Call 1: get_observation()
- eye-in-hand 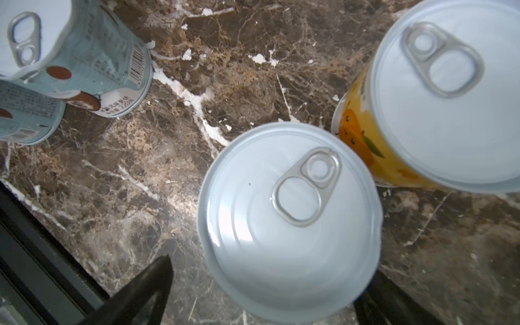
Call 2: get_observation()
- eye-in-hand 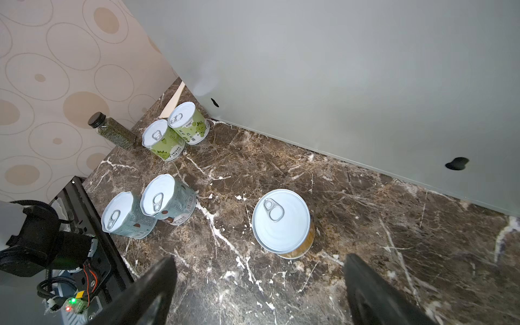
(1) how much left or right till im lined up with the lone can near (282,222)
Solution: right by 3.1 cm
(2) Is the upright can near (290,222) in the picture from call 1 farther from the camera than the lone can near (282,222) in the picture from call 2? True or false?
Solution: false
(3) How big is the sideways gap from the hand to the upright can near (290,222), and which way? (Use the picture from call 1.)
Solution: right by 1.4 cm
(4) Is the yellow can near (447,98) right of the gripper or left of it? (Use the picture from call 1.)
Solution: right
